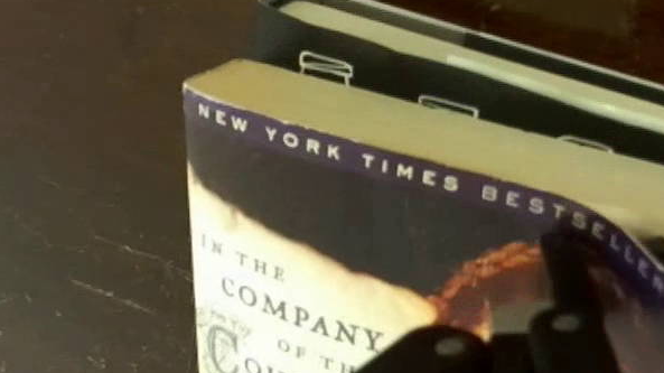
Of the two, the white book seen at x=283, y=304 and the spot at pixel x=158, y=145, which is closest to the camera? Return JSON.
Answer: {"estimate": "white book seen at x=283, y=304"}
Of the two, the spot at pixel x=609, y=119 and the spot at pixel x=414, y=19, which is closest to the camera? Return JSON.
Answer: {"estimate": "spot at pixel x=609, y=119"}
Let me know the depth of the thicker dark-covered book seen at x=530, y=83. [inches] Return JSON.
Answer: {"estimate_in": 7.4}
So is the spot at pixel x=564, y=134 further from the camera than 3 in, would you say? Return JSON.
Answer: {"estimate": true}
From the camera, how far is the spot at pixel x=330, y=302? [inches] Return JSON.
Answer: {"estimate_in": 7.2}
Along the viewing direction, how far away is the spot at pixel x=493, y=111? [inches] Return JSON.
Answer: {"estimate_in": 7.5}
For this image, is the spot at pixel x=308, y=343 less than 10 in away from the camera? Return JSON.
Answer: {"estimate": true}
